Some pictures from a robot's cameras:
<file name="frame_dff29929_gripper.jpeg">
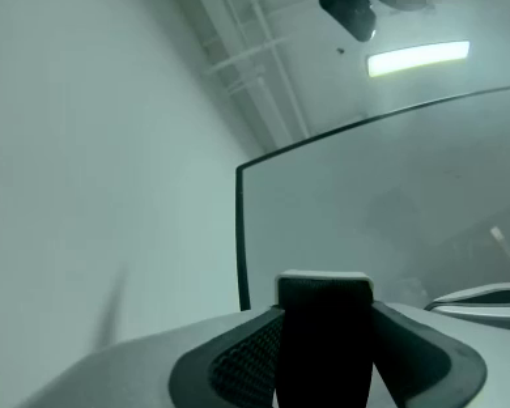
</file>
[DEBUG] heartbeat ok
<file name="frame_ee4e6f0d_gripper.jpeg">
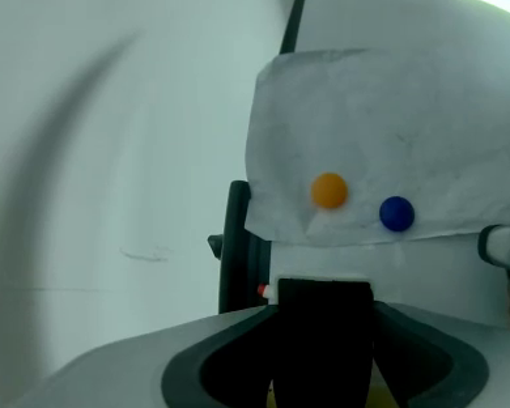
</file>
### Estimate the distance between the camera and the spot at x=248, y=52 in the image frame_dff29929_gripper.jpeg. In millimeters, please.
1373

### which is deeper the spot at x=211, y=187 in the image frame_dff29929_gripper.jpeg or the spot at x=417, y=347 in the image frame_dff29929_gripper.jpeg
spot at x=211, y=187 in the image frame_dff29929_gripper.jpeg

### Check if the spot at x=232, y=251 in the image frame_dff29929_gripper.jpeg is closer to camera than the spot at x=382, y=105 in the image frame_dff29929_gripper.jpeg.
Yes

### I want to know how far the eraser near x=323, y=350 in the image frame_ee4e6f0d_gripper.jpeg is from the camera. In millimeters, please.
81

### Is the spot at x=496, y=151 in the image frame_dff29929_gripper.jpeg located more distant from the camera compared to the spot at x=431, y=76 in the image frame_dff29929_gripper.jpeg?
No

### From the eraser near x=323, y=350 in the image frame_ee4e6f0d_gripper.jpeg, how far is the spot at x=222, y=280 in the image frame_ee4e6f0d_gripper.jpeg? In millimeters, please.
97

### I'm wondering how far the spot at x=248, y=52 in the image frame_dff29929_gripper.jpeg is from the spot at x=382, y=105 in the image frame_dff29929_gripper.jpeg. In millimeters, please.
2035

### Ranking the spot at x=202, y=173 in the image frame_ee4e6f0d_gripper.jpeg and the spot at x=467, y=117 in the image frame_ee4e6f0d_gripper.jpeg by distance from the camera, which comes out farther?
spot at x=202, y=173 in the image frame_ee4e6f0d_gripper.jpeg

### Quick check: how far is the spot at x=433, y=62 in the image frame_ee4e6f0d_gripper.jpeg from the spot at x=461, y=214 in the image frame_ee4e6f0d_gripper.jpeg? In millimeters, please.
172

